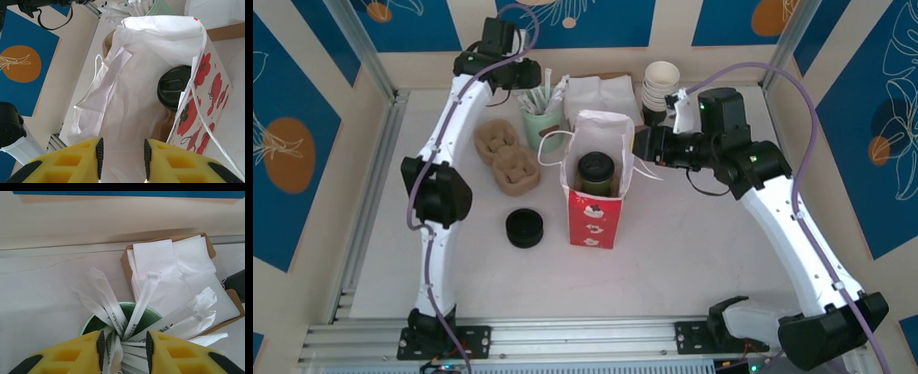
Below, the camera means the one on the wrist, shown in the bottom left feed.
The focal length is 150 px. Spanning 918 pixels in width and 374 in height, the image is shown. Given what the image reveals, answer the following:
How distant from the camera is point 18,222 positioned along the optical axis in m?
0.254

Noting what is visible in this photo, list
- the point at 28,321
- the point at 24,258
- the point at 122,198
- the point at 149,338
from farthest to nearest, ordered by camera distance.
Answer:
the point at 24,258
the point at 28,321
the point at 122,198
the point at 149,338

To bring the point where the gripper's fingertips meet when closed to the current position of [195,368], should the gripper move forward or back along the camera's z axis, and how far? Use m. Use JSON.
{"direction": "back", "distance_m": 0.035}

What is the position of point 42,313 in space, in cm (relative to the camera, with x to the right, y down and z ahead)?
(-15.2, 6.0, 28.4)

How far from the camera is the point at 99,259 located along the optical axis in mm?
342

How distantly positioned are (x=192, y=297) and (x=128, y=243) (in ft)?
0.649

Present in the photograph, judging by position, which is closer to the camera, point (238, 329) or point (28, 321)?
point (28, 321)

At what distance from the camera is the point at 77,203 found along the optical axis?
24.0cm

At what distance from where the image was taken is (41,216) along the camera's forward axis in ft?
0.823

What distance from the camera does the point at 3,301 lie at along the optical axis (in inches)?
10.87

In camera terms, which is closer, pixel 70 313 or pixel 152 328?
pixel 152 328

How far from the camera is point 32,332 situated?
0.888 feet

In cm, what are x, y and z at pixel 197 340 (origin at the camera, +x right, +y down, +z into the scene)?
(6.0, 4.8, 12.1)

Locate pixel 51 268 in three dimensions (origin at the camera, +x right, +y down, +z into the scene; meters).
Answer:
(-0.148, -0.028, 0.313)

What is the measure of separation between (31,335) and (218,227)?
1.690ft

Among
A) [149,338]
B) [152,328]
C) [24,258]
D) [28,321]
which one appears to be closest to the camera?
[149,338]

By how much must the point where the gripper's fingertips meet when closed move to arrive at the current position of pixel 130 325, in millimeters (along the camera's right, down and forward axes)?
(8, 17, 87)

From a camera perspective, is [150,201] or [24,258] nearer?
[150,201]

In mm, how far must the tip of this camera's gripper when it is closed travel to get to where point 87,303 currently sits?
40

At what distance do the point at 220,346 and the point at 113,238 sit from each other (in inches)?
13.91

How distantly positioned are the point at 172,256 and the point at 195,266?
6.5cm

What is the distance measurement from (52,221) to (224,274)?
433mm

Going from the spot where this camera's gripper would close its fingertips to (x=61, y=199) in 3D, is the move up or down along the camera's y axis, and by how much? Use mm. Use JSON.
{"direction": "up", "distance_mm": 162}

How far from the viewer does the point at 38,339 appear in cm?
27.0

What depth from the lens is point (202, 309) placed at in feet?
0.434

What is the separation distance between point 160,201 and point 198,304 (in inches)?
8.55

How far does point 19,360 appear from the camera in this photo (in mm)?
254
